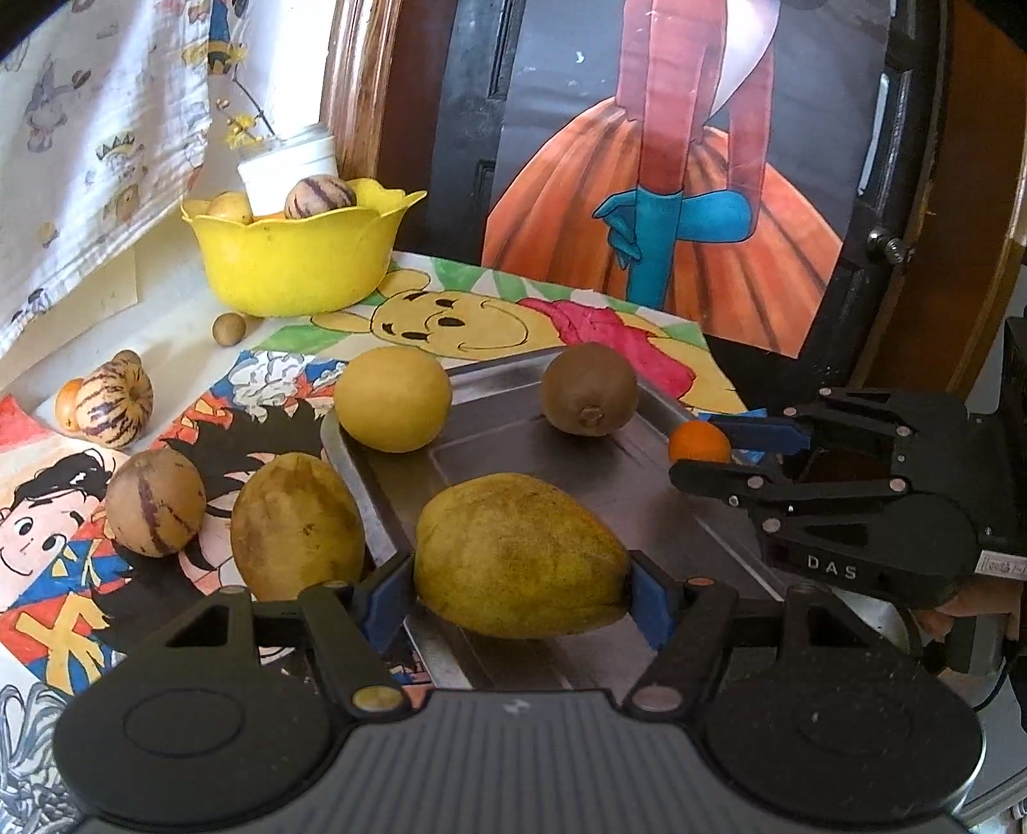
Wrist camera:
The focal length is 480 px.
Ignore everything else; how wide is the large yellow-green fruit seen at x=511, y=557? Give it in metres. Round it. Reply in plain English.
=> The real-world width of the large yellow-green fruit seen at x=511, y=557 is close to 0.06 metres.
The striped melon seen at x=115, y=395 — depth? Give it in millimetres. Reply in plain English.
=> From the viewpoint of this photo, the striped melon seen at x=115, y=395 is 187 millimetres away.
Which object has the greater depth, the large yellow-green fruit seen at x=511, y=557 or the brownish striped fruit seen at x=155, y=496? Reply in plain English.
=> Given the large yellow-green fruit seen at x=511, y=557 and the brownish striped fruit seen at x=155, y=496, the farther one from the lens is the brownish striped fruit.
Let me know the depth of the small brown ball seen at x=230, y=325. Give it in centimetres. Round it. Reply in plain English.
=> The distance from the camera to the small brown ball seen at x=230, y=325 is 31 centimetres.
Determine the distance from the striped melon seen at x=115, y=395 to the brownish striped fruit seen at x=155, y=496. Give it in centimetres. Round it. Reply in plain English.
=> distance from the striped melon seen at x=115, y=395 to the brownish striped fruit seen at x=155, y=496 is roughly 9 centimetres
